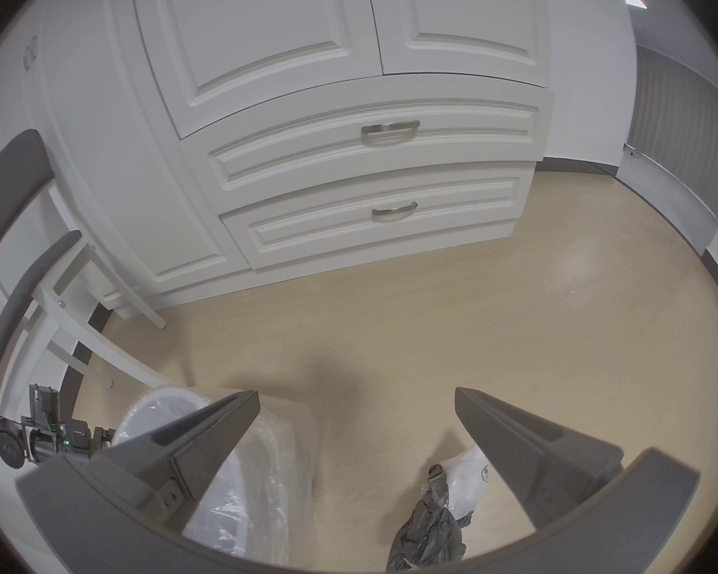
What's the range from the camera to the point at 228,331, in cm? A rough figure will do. 53 cm or so.
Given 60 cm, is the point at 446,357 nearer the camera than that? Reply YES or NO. YES.
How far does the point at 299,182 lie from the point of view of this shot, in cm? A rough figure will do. Around 40 cm.
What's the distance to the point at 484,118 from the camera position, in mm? 326 mm.
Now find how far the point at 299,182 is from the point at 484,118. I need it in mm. ~404 mm
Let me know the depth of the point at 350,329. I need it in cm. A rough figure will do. I'd estimate 48 cm.
